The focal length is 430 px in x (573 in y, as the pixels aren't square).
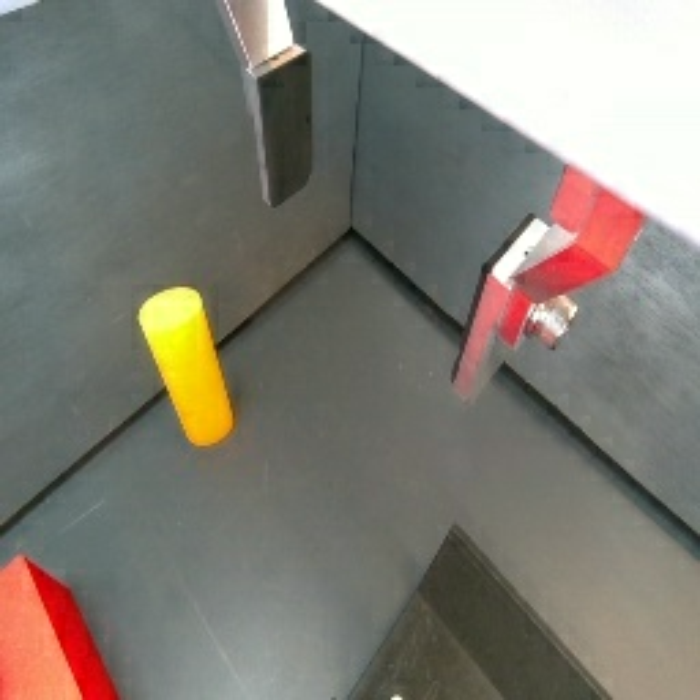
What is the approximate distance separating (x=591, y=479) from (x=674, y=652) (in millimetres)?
84

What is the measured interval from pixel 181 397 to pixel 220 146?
162mm

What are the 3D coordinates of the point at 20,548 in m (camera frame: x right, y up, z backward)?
(-0.211, -0.096, -0.278)

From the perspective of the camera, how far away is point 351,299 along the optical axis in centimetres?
38.1

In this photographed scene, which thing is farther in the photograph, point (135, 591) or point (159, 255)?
point (159, 255)

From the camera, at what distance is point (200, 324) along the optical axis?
0.248 m

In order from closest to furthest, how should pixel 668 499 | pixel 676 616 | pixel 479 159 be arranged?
pixel 676 616 < pixel 668 499 < pixel 479 159

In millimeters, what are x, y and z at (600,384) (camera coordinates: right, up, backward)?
(184, -17, -302)

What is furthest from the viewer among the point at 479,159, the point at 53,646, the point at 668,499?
the point at 479,159

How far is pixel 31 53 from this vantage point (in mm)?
278

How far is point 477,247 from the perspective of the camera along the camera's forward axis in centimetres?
35.0

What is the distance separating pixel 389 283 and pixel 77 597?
0.292 meters

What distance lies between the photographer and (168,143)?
32.3 cm

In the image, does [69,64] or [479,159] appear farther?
[479,159]

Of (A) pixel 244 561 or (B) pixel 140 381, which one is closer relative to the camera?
(A) pixel 244 561

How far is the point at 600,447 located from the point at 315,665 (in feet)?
0.733

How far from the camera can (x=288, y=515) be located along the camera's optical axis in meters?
0.289

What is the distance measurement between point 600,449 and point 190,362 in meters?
0.291

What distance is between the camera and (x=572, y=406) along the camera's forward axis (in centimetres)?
31.1

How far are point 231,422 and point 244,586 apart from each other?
0.088 metres

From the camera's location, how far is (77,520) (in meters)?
0.287

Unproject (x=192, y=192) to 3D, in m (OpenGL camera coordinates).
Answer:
(-0.116, 0.094, -0.333)

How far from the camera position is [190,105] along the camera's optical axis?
330 millimetres
